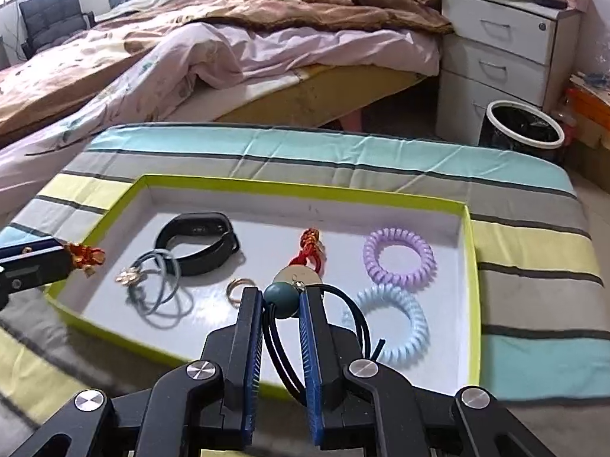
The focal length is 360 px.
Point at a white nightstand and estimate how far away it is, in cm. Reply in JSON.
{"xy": [508, 50], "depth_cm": 84.7}
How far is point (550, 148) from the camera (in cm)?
73.9
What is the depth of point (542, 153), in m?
0.749
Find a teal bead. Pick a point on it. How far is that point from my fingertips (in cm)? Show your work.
Where the fingertips would meet: at (280, 308), depth ~ 12.9 cm
Teal bead: at (281, 293), depth ~ 12.2 cm
Ahead = object depth - fingertip depth = 12.2 - 12.9 = -0.7 cm
Right of the fingertips ~ 0.0 cm
Down from the fingertips ~ -0.8 cm
Distance = sqrt(ahead**2 + right**2 + down**2) = sqrt((-0.7)**2 + 0.0**2 + (-0.8)**2) = 1.1 cm
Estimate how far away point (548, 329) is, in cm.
18.3
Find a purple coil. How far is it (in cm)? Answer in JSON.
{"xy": [380, 237], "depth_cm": 26.1}
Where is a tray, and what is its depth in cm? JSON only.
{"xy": [268, 215], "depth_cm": 30.0}
